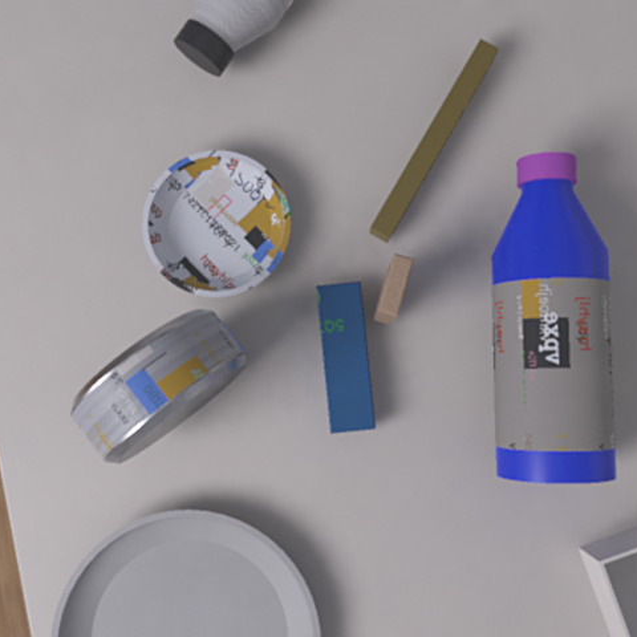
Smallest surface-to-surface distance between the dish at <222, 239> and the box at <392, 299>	0.055 meters
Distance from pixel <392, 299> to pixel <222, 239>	0.112 meters
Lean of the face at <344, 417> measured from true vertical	90°
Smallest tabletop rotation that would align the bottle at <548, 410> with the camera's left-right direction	90°
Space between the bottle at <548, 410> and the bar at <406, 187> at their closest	0.039 meters
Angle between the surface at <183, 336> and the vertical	50°
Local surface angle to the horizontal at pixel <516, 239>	55°
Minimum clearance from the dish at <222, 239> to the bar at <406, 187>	0.043 meters
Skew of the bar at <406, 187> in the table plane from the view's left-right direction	60°
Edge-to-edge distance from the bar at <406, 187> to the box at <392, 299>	0.015 meters
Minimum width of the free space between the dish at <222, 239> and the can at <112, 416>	0.014 meters
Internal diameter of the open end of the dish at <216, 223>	0.073 meters
